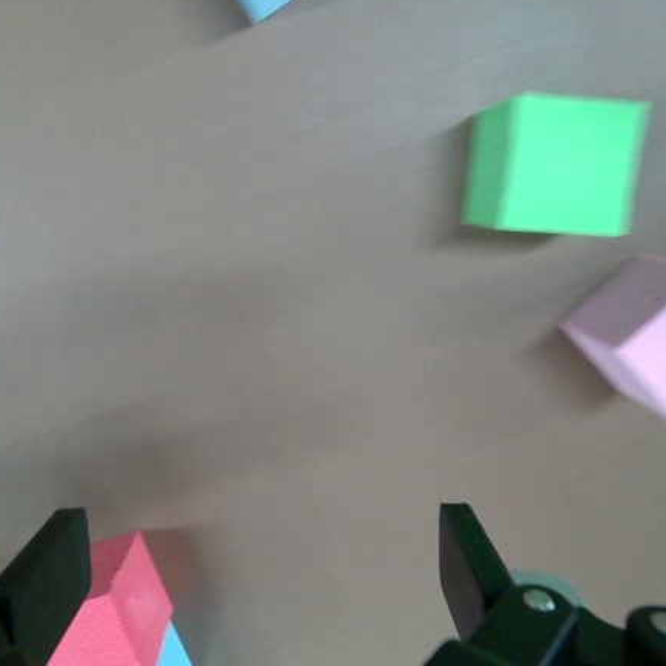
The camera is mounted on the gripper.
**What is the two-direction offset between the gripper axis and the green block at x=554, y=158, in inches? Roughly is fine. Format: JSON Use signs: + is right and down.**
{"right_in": 5, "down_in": -4}

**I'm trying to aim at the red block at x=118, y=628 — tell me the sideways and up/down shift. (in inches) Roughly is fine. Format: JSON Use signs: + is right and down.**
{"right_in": -3, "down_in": 5}

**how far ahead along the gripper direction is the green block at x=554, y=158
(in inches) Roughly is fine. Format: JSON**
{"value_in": 5}

